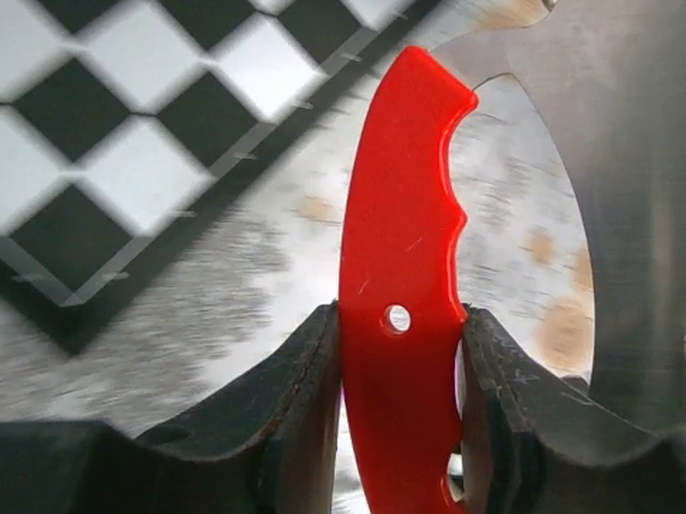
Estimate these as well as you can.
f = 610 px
Prompt: If I'm looking through this camera, how far away is the surface at (417, 353)? Reply in plain English.
Response: Somewhere near 5.1 inches.

Prompt: Compute the depth of the surface at (671, 299) in camera coordinates. Reply in plain English.
Response: Its depth is about 5.2 inches.

Prompt: Find the distance between the steel plate near (645, 167) and the camera. Reply in plain English.
Response: I'd say 5.3 inches.

Prompt: Of the surface at (386, 65) and the surface at (251, 476), is the latter farther from the camera? Reply YES or NO.
Response: NO.

Prompt: How far into the scene is the surface at (203, 183), counting from the camera? Reply in plain English.
Response: Maybe 10.3 inches.

Prompt: So how far away from us is the surface at (330, 344) in this picture? Reply in plain English.
Response: About 4.7 inches from the camera.

